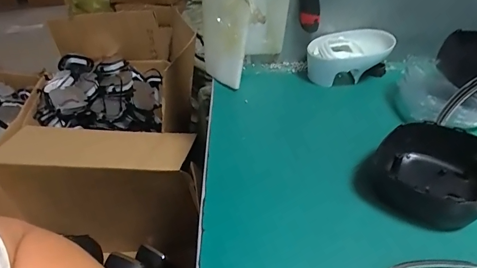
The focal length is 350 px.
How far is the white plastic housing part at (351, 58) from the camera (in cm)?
72.4
